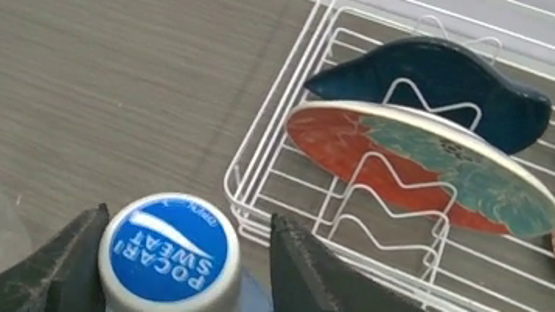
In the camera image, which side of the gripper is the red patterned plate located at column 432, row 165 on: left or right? right
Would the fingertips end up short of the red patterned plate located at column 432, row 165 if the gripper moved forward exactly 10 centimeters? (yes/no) yes
